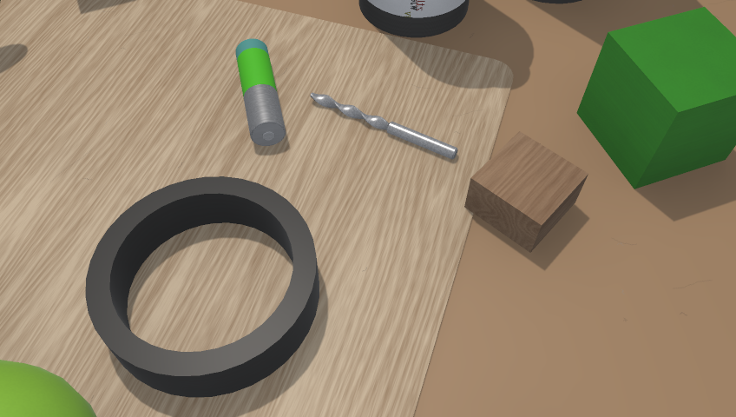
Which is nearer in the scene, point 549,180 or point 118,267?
point 118,267

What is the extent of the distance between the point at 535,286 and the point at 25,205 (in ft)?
0.817

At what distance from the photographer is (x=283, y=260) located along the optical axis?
0.302 m

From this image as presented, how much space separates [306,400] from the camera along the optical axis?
0.264 metres

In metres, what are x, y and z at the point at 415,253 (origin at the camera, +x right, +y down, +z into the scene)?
(0.022, 0.021, 0.304)

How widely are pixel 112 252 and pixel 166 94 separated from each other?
0.394 feet

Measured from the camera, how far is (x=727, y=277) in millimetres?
299

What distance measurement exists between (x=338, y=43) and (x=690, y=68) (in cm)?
19.2

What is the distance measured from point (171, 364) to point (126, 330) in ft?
0.080

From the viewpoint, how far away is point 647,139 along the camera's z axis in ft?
1.006

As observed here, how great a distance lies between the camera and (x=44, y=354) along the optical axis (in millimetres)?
275

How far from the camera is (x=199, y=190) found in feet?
0.967

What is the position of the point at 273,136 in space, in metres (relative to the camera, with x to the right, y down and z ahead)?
(-0.049, -0.037, 0.334)

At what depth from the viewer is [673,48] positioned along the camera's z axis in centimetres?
30.6

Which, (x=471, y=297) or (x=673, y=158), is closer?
(x=471, y=297)

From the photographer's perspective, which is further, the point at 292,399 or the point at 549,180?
the point at 549,180

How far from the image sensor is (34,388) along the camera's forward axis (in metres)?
0.206
